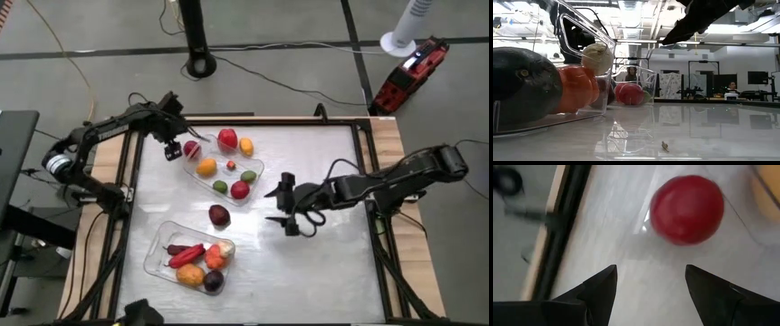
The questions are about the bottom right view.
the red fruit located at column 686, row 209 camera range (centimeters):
12.1
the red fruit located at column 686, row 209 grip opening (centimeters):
6.5
